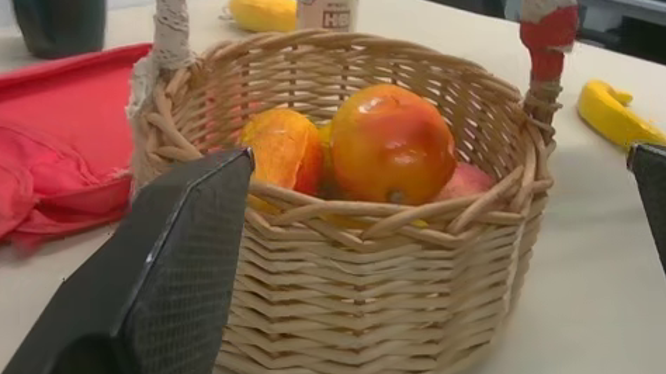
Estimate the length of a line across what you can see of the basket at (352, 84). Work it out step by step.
True span: about 18.2 cm
Edges: (152, 53), (552, 115)
Span in pixels = sqrt((552 - 152)^2 + (115 - 53)^2) = 405 px
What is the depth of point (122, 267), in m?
0.061
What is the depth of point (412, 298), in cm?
20.7
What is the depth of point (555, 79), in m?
0.237
